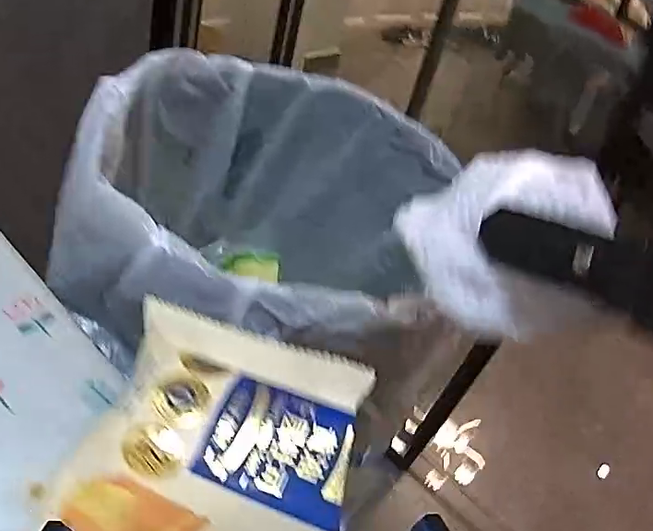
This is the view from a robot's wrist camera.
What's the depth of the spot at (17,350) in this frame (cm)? 18.4
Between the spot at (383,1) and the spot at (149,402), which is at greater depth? spot at (383,1)
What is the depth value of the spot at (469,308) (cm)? 16.8
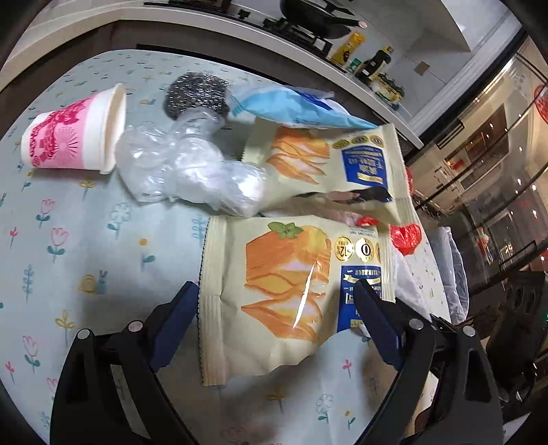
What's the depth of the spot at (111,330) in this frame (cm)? 7.8
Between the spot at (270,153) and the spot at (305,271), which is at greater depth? spot at (270,153)
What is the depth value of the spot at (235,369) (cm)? 9.5
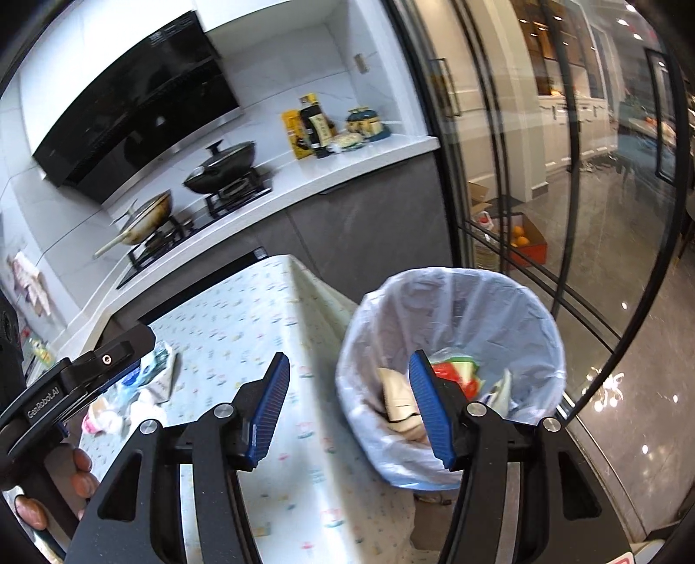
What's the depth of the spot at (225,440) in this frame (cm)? 6.3
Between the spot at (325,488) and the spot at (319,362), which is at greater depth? spot at (319,362)
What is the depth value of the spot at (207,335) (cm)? 43.6
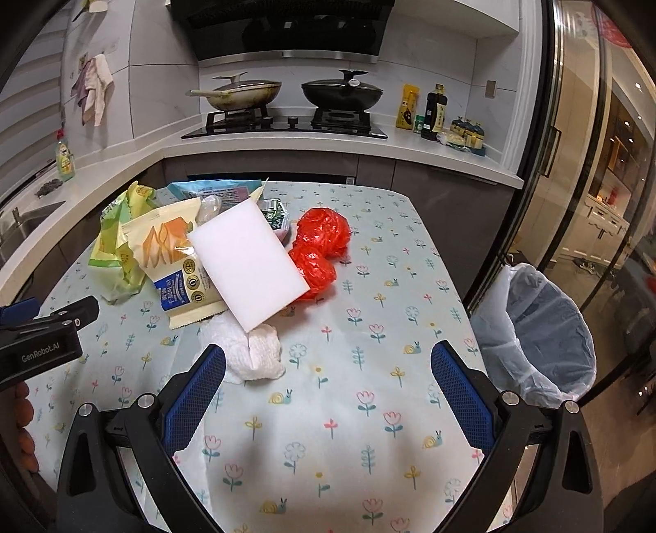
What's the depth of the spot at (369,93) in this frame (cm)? 74.9
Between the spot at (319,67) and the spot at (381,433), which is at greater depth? spot at (319,67)
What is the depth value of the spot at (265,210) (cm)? 37.9
